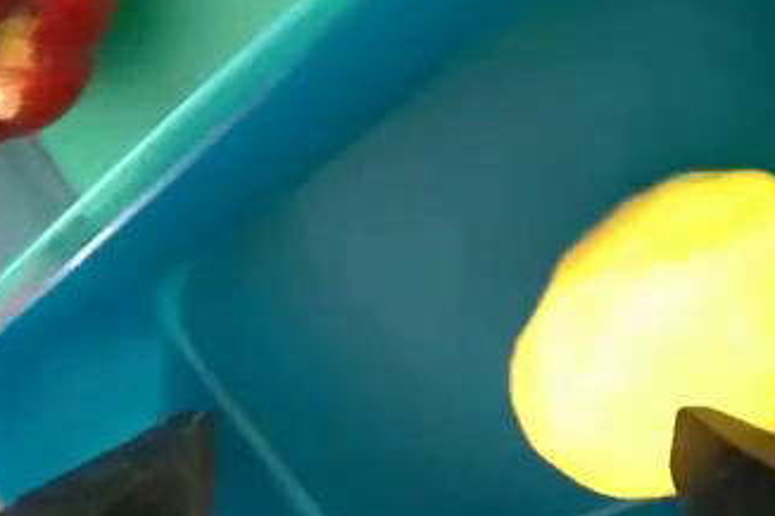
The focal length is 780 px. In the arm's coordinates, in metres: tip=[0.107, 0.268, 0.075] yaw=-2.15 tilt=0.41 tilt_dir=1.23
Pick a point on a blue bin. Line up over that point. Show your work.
Blue bin: at (336, 331)
Spot straight below the gripper: (568, 253)
Error right in the picture: about -0.057 m
Error up in the picture: about -0.029 m
Picture right, in the arm's axes = (cos(yaw), sin(yaw)) = (cos(-2.15), sin(-2.15)) = (-0.547, -0.837)
Picture up, in the arm's axes = (-sin(yaw), cos(yaw)) = (0.837, -0.547)
Move = error right * picture right + error up * picture up = -0.057 * (-0.547, -0.837) + (-0.029) * (0.837, -0.547) = (0.007, 0.064) m
Goal = tip + move = (0.107, 0.268) + (0.007, 0.064) = (0.114, 0.332) m
Distance to move = sqrt(0.007^2 + 0.064^2) = 0.064 m
Lined up already (within 0.02 m)? 0.064 >= 0.02, so no
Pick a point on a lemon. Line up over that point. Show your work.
Lemon: at (688, 331)
Spot straight below the gripper: (568, 253)
Error right in the picture: about 0.027 m
Error up in the picture: about 0.007 m, ignoring height (the point only appears below the landing spot because of the viewpoint)
Picture right, in the arm's axes = (cos(yaw), sin(yaw)) = (cos(-2.15), sin(-2.15)) = (-0.547, -0.837)
Picture up, in the arm's axes = (-sin(yaw), cos(yaw)) = (0.837, -0.547)
Move = error right * picture right + error up * picture up = 0.027 * (-0.547, -0.837) + 0.007 * (0.837, -0.547) = (-0.009, -0.026) m
Goal = tip + move = (0.107, 0.268) + (-0.009, -0.026) = (0.098, 0.242) m
Distance to move = sqrt((-0.009)^2 + (-0.026)^2) = 0.028 m
Lined up already (within 0.02 m)? 0.028 >= 0.02, so no
